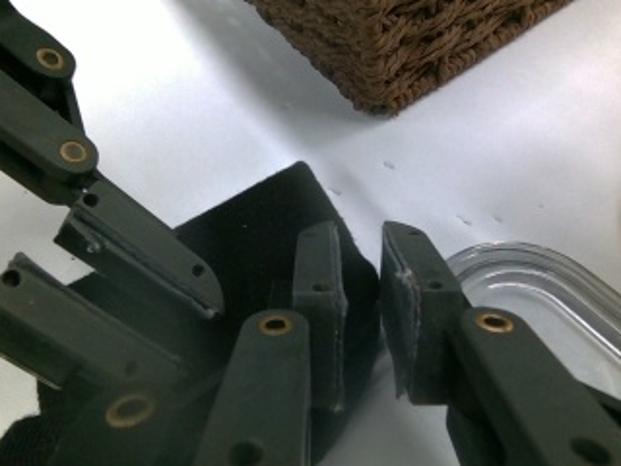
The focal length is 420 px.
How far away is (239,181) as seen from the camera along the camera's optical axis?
167mm

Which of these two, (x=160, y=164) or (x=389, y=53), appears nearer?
(x=389, y=53)

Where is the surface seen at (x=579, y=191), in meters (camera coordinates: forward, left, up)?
(0.139, -0.091, 0.014)

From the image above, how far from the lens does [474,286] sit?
129mm

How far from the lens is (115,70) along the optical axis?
214 mm

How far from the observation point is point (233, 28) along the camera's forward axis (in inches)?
8.38

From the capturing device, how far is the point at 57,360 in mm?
82

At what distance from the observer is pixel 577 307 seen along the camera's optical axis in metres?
0.12

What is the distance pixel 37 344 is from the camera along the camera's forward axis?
8.0 cm

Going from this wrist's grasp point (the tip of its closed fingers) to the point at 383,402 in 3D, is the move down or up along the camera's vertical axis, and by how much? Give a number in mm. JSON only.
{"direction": "down", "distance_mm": 41}

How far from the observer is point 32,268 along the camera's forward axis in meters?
0.08

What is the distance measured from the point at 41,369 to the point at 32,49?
0.07 m

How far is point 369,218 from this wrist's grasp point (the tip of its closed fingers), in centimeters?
4.0

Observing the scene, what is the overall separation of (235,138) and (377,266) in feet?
0.28

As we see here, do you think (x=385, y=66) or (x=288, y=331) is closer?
(x=288, y=331)

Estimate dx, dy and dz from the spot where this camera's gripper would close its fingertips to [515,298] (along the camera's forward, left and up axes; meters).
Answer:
(0.014, -0.050, -0.013)

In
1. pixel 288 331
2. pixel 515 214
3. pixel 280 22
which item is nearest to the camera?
pixel 288 331

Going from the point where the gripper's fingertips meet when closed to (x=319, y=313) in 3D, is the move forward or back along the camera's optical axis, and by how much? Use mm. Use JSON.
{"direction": "back", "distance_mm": 43}

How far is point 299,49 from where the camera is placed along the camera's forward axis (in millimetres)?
187

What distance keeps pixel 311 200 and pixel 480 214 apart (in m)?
0.06

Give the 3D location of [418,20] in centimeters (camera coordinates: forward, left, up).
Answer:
(13.9, -3.6, 7.1)

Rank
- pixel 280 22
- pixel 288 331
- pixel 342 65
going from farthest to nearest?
pixel 280 22 > pixel 342 65 > pixel 288 331

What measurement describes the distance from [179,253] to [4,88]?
0.05 meters

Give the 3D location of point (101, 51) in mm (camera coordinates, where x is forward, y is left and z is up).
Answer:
(224, 110, 96)

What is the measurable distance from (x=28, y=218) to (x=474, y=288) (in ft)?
0.58

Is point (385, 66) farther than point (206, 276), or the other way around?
point (385, 66)

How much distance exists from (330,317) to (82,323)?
0.163 ft
